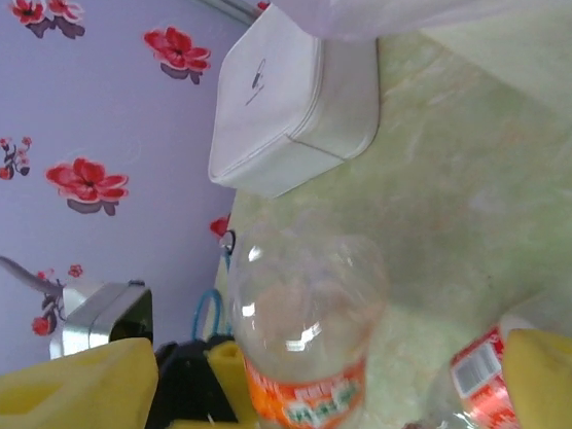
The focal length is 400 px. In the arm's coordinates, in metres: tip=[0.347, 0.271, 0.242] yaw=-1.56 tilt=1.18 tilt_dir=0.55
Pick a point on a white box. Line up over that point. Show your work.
White box: at (298, 113)
Where the gripper would land: right of the image
Gap right in the image ≈ -0.188 m
Gap up in the image ≈ 0.253 m
Image right, in the arm's axes = (cos(yaw), sin(yaw)) = (cos(-1.56), sin(-1.56)) = (0.011, -1.000)
Image up, in the arm's axes = (-sin(yaw), cos(yaw)) = (1.000, 0.011)
Move = gap right × image right + gap up × image up = -0.188 × (0.011, -1.000) + 0.253 × (1.000, 0.011) = (0.251, 0.191) m
Target = tip + move = (0.347, 0.271) + (0.251, 0.191) = (0.598, 0.462) m
Length of the move = √(0.251² + 0.191²) = 0.315 m
Lined up to begin with (within 0.02 m)? 0.315 ≥ 0.02, so no
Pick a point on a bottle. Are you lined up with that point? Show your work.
Bottle: at (308, 283)
Where the gripper would land: right of the image
Gap right in the image ≈ -0.053 m
Gap up in the image ≈ 0.034 m
Image right, in the arm's axes = (cos(yaw), sin(yaw)) = (cos(-1.56), sin(-1.56)) = (0.011, -1.000)
Image up, in the arm's axes = (-sin(yaw), cos(yaw)) = (1.000, 0.011)
Move = gap right × image right + gap up × image up = -0.053 × (0.011, -1.000) + 0.034 × (1.000, 0.011) = (0.033, 0.053) m
Target = tip + move = (0.347, 0.271) + (0.033, 0.053) = (0.380, 0.324) m
Length of the move = √(0.033² + 0.053²) = 0.062 m
Lined up (within 0.02 m)? 0.062 ≥ 0.02, so no
